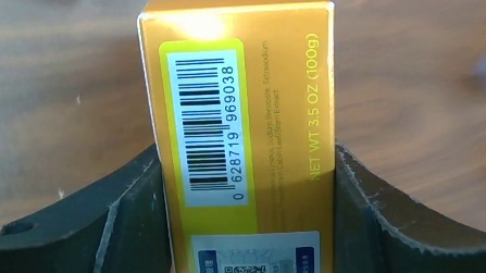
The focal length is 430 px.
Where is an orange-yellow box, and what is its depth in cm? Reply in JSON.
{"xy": [239, 61], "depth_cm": 10.4}
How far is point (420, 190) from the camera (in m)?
0.321
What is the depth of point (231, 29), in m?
0.102
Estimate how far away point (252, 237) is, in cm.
11.9
